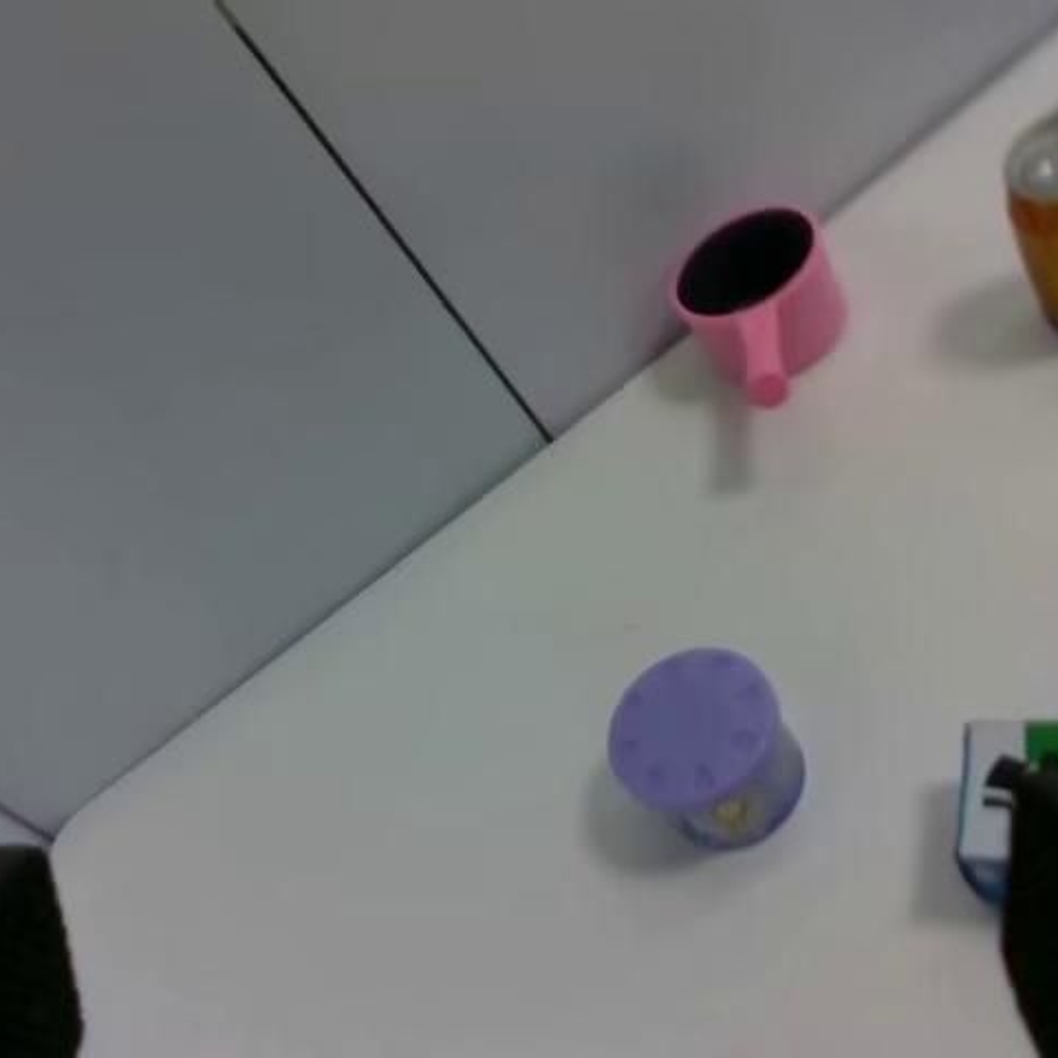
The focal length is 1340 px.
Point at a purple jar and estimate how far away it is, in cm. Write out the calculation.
Location: (706, 750)
Edges: (640, 677), (784, 820)
Span in pixels = √((784 - 640)² + (820 - 677)²) = 203 px
True span ≈ 7.6 cm
Distance = focal length · true span / span in pixels = 1340 · 7.6 / 203 = 50.2 cm
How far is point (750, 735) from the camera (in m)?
0.491
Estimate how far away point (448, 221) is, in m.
0.697
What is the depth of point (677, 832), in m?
0.545
